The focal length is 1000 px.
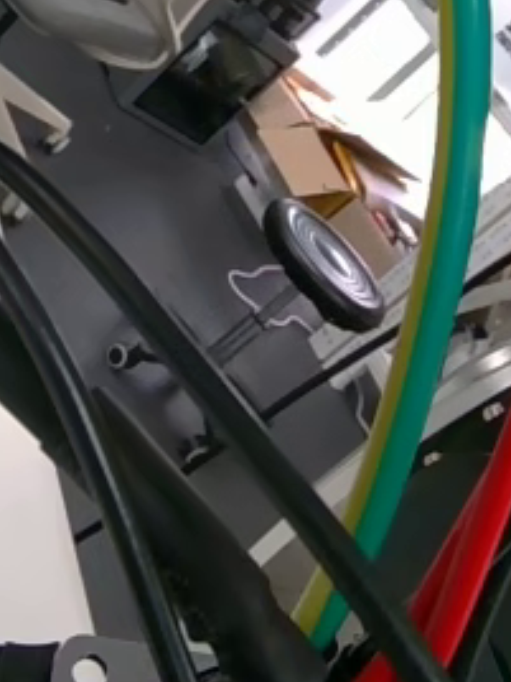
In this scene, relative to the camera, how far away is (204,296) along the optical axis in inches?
95.90

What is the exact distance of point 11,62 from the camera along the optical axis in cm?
239.9

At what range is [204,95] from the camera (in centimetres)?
295.8

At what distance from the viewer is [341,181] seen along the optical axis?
9.281 ft

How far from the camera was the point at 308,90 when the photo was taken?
319.4cm

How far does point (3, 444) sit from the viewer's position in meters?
0.504

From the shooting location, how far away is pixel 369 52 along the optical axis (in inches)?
133.87
